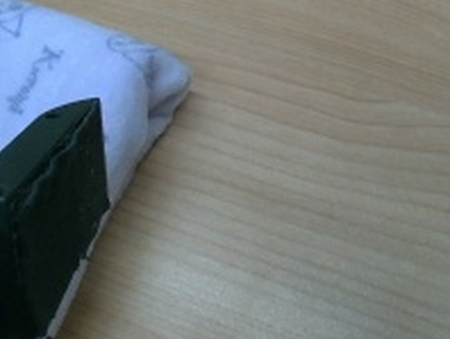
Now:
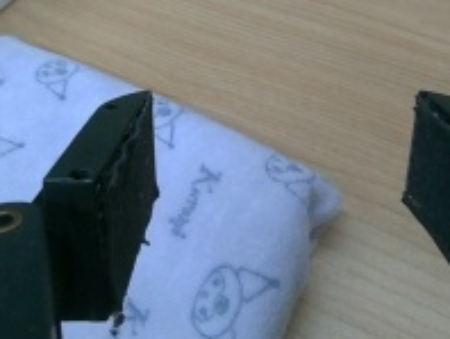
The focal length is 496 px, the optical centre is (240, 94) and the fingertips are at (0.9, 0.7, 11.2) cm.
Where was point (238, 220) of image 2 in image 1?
[73, 87]
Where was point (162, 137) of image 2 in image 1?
[9, 28]
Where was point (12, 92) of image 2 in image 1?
out of view
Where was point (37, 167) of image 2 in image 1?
out of view
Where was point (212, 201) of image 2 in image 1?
[51, 76]
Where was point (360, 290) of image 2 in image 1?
[211, 161]
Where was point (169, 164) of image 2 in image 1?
[14, 52]
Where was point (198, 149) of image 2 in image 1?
[43, 34]
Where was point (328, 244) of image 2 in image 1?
[181, 123]
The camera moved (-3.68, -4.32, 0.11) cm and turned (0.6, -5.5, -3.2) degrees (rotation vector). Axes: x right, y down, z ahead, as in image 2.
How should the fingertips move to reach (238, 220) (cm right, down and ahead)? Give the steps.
Match in image 1: (73, 87)
Lens distortion: small
Without the rotation = (73, 87) rotated by (-0.6, 5.5, 3.2) degrees = (125, 85)
Shift in y = 85 - 220 = -135 px
Pixels from centre = 85 - 94 = -9 px
Depth = (focal length * move down - pixels from centre * move ahead) / shift = (496 * (-4.32) - (-9) * 0.11) / (-135) = (-2142.72 - (-0.99)) / (-135) = -2141.73 / (-135) = 15.9 cm
Right of the camera = (x - centre x) * depth / focal length = (238 - 240) * 15.9 / 496 = -0.1 cm
Down from the camera = (y - centre y) * depth / focal length = (220 - 94) * 15.9 / 496 = 4.0 cm
From the fingertips = (right, down, depth) - fingertips = (-0.1, 4.0, 15.9) - (0.9, 0.7, 11.2) = (-1.0, 3.3, 4.7) cm
Would the fingertips close on that exact spot? no
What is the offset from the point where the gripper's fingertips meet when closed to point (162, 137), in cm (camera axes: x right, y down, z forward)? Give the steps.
Match in image 1: (9, 28)
Lens distortion: small
Without the rotation = (9, 28) rotated by (-0.6, 5.5, 3.2) degrees = (69, 25)
Shift in y = 25 - 137 = -112 px
Pixels from centre = 25 - 94 = -69 px
Depth = (focal length * move down - pixels from centre * move ahead) / shift = (496 * (-4.32) - (-69) * 0.11) / (-112) = (-2142.72 - (-7.59)) / (-112) = -2135.13 / (-112) = 19.1 cm
Right of the camera = (x - centre x) * depth / focal length = (162 - 240) * 19.1 / 496 = -3.0 cm
Down from the camera = (y - centre y) * depth / focal length = (137 - 94) * 19.1 / 496 = 1.7 cm
From the fingertips = (right, down, depth) - fingertips = (-3.0, 1.7, 19.1) - (0.9, 0.7, 11.2) = (-3.9, 1.0, 7.9) cm
Would the fingertips close on that exact spot? no
